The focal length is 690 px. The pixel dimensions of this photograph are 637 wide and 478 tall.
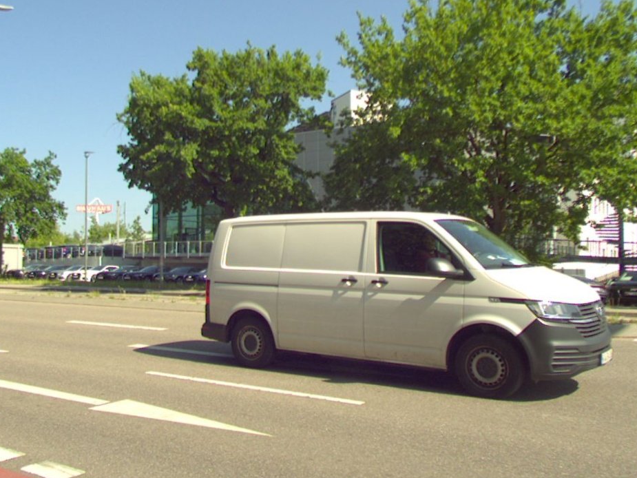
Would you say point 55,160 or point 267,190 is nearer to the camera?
point 267,190

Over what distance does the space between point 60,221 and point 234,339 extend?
129ft

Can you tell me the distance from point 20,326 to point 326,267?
8966 mm

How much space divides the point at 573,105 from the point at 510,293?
1581cm

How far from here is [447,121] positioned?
25.6 meters

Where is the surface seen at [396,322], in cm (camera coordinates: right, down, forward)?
(82, 88, 759)

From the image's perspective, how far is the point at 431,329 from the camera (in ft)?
25.5

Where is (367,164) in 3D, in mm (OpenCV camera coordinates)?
(1952, -2991, 29123)

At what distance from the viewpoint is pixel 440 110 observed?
24.0 m

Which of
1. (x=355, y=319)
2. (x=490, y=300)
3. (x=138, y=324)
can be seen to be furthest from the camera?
(x=138, y=324)

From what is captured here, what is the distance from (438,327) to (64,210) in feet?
136

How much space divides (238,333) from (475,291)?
9.99ft

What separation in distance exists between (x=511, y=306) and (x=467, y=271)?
23.7 inches

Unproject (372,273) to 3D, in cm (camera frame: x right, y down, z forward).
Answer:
(67, 42, 892)

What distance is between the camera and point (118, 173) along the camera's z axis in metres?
29.7

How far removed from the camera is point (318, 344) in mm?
8091

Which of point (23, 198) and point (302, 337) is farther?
point (23, 198)

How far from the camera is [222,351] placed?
8.93m

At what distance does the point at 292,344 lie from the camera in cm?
826

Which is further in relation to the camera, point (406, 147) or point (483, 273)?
point (406, 147)

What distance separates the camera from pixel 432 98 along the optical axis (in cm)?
2495

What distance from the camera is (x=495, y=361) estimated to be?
725 cm

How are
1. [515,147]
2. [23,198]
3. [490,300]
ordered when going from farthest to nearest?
1. [23,198]
2. [515,147]
3. [490,300]
